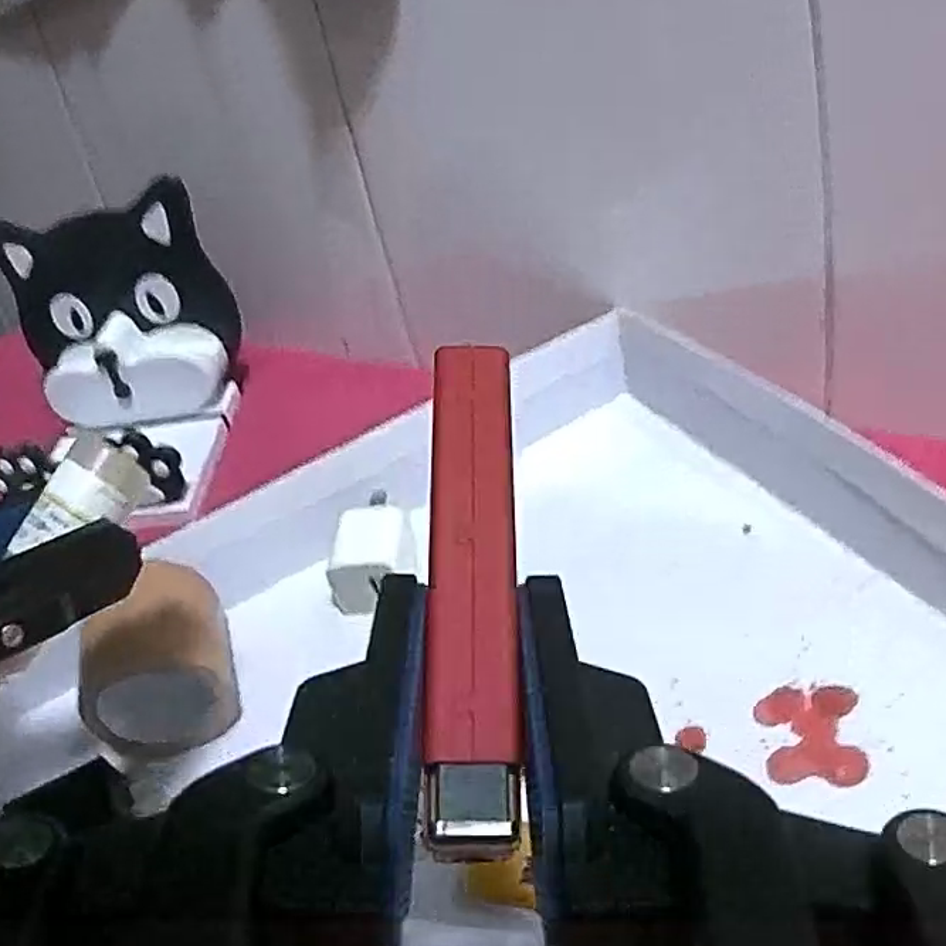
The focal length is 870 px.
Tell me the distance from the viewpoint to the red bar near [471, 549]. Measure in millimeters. Somewhere near 112 millimeters.
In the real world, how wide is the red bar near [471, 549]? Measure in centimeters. 1.1 centimeters, roughly.
